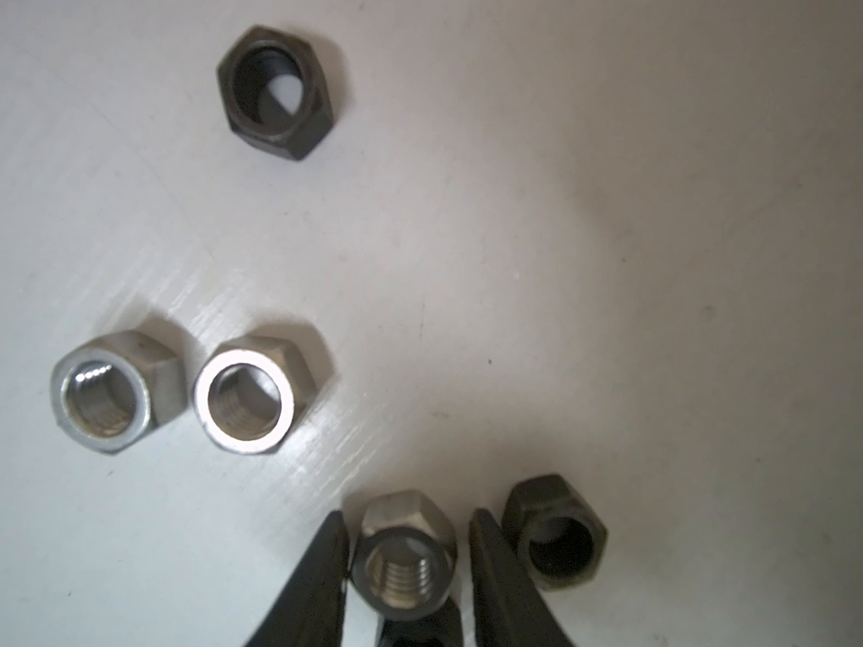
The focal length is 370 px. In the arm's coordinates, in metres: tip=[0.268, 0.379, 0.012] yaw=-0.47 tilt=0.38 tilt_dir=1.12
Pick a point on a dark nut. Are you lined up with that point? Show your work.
Dark nut: pixel (430, 637)
Spot straight below the gripper: (404, 532)
Offset right in the picture ≈ 0.006 m
Offset up in the picture ≈ -0.021 m
Picture right, in the arm's axes = (cos(yaw), sin(yaw)) = (cos(-0.47), sin(-0.47)) = (0.892, -0.453)
Picture up, in the arm's axes = (-sin(yaw), cos(yaw)) = (0.453, 0.892)
Move = offset right · picture right + offset up · picture up = 0.006 · (0.892, -0.453) + (-0.021) · (0.453, 0.892) = (-0.004, -0.021) m
New position = tip + move = (0.268, 0.379) + (-0.004, -0.021) = (0.264, 0.358) m
Distance to move = √((-0.004)² + (-0.021)²) = 0.021 m
Lined up (within 0.02 m)? 0.021 ≥ 0.02, so no
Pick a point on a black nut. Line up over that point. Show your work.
Black nut: pixel (269, 53)
Spot straight below the gripper: (404, 532)
Offset right in the picture ≈ -0.027 m
Offset up in the picture ≈ 0.103 m
Picture right, in the arm's axes = (cos(yaw), sin(yaw)) = (cos(-0.47), sin(-0.47)) = (0.892, -0.453)
Picture up, in the arm's axes = (-sin(yaw), cos(yaw)) = (0.453, 0.892)
Move = offset right · picture right + offset up · picture up = -0.027 · (0.892, -0.453) + 0.103 · (0.453, 0.892) = (0.023, 0.104) m
New position = tip + move = (0.268, 0.379) + (0.023, 0.104) = (0.291, 0.483) m
Distance to move = √(0.023² + 0.104²) = 0.107 m
Already lined up (within 0.02 m)? 0.107 ≥ 0.02, so no
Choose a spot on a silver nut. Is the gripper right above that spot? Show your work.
Silver nut: pixel (122, 410)
Spot straight below the gripper: (404, 532)
Offset right in the picture ≈ -0.070 m
Offset up in the picture ≈ 0.030 m
Picture right, in the arm's axes = (cos(yaw), sin(yaw)) = (cos(-0.47), sin(-0.47)) = (0.892, -0.453)
Picture up, in the arm's axes = (-sin(yaw), cos(yaw)) = (0.453, 0.892)
Move = offset right · picture right + offset up · picture up = -0.070 · (0.892, -0.453) + 0.030 · (0.453, 0.892) = (-0.049, 0.058) m
New position = tip + move = (0.268, 0.379) + (-0.049, 0.058) = (0.219, 0.437) m
Distance to move = √((-0.049)² + 0.058²) = 0.076 m
Lined up (within 0.02 m)? 0.076 ≥ 0.02, so no
